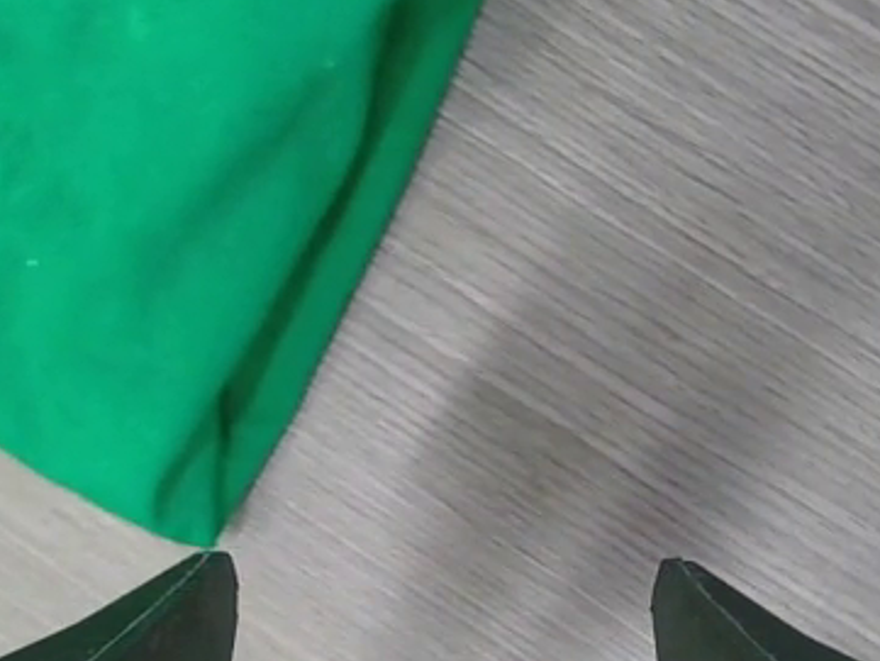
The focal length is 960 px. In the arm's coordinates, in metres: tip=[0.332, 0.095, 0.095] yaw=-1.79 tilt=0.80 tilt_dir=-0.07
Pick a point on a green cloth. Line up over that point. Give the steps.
Green cloth: pixel (59, 152)
Spot straight below the gripper: (495, 514)
Gap right in the picture ≈ -0.094 m
Gap up in the picture ≈ 0.081 m
Picture right, in the arm's axes = (cos(yaw), sin(yaw)) = (cos(-1.79), sin(-1.79)) = (-0.217, -0.976)
Picture up, in the arm's axes = (-sin(yaw), cos(yaw)) = (0.976, -0.217)
Move = gap right · picture right + gap up · picture up = -0.094 · (-0.217, -0.976) + 0.081 · (0.976, -0.217) = (0.099, 0.074) m
New position = tip + move = (0.332, 0.095) + (0.099, 0.074) = (0.431, 0.169) m
Length of the move = √(0.099² + 0.074²) = 0.124 m
Lined up before the move (within 0.02 m)? 0.124 ≥ 0.02, so no
